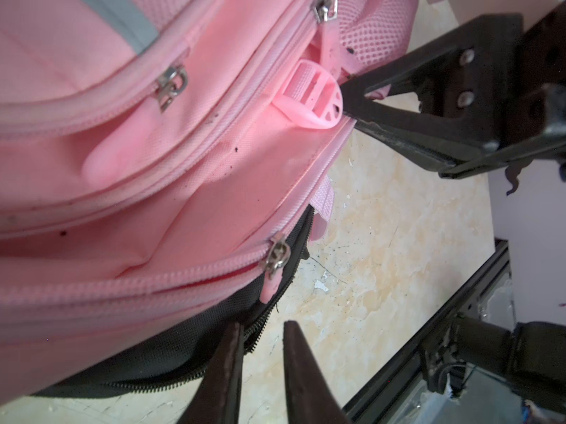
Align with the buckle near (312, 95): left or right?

right

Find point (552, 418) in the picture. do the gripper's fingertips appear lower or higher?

higher

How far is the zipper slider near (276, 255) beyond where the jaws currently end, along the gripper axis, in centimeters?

around 1.8 centimeters

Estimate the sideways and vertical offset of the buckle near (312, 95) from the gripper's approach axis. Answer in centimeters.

right 2.9 centimeters, then up 8.0 centimeters

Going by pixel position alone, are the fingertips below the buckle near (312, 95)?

yes

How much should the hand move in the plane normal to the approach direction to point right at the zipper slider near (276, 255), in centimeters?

right 0.7 centimeters, then up 2.5 centimeters

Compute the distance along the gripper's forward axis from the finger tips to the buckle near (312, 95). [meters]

around 0.076 meters

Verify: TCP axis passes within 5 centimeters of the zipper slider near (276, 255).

yes

